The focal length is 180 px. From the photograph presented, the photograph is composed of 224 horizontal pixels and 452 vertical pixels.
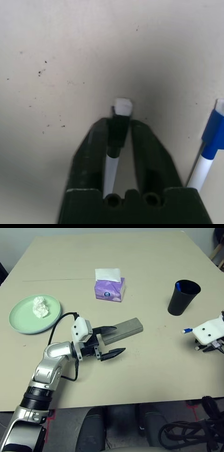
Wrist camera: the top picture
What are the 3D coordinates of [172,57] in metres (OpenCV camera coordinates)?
(0.035, -0.031, 0.108)

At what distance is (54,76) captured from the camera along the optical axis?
0.355ft

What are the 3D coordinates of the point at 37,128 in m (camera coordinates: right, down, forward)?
(-0.050, 0.011, 0.122)

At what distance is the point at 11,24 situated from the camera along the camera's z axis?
0.095m

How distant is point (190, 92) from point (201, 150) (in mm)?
47

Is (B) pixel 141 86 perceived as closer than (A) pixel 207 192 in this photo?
Yes

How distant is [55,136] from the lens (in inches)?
4.93

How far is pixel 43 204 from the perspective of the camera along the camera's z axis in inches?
6.01

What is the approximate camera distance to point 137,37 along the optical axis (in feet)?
0.336

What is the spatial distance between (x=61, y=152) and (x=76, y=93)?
0.155 feet

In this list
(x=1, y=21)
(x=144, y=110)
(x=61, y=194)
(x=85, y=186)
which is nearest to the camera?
(x=85, y=186)

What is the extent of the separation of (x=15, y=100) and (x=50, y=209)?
0.101 m

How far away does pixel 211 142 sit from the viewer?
0.131 m

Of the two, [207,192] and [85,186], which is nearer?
[85,186]

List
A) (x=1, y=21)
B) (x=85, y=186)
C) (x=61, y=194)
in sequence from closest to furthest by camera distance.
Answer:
(x=85, y=186), (x=1, y=21), (x=61, y=194)

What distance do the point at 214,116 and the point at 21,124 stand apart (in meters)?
0.129

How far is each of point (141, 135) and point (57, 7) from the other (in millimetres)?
82

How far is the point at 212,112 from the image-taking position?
12.5 cm

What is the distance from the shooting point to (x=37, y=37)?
99 millimetres

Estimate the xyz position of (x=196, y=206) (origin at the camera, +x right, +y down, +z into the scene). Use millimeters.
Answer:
(28, 31, 63)

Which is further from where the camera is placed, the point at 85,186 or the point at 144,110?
the point at 144,110

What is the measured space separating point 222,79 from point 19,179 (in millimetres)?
159

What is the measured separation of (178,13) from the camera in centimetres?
9.9
